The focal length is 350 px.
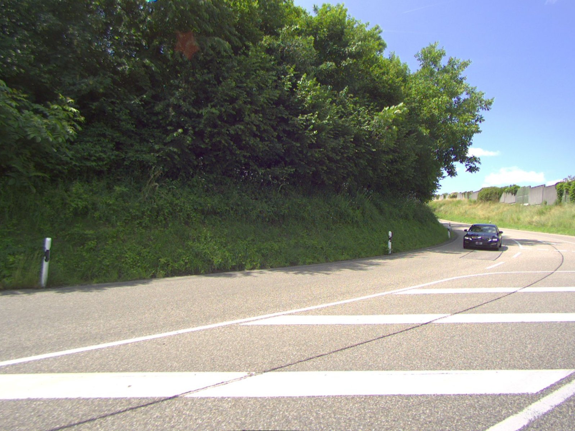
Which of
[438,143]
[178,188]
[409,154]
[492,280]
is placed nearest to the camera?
[492,280]

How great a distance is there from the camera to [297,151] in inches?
605

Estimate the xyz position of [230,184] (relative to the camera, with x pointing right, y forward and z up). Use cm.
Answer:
(-225, 1369, 116)

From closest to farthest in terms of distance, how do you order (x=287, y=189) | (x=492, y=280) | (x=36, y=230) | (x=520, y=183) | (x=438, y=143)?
(x=36, y=230)
(x=492, y=280)
(x=287, y=189)
(x=438, y=143)
(x=520, y=183)

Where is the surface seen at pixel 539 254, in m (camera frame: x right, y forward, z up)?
(11.68, 17.14, -1.76)

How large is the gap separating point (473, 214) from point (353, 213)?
71.3 meters

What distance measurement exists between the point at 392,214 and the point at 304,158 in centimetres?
888

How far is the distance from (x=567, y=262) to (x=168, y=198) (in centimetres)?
1501

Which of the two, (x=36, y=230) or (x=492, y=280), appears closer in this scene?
(x=36, y=230)

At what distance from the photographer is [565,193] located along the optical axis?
5712cm

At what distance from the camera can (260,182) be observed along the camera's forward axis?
1546cm

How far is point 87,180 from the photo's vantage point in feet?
34.8

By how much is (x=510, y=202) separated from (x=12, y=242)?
7910cm

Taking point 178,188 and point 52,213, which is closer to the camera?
point 52,213

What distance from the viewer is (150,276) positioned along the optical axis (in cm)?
897

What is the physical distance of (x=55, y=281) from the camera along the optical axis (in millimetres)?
7577

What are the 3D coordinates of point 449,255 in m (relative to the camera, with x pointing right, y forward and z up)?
(7.01, 15.82, -1.68)

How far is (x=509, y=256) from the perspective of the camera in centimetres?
1611

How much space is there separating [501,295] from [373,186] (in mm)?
18153

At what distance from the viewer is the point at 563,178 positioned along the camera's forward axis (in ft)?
189

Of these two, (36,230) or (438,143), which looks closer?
(36,230)

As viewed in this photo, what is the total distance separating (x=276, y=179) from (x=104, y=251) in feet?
25.1

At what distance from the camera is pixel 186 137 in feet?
38.7
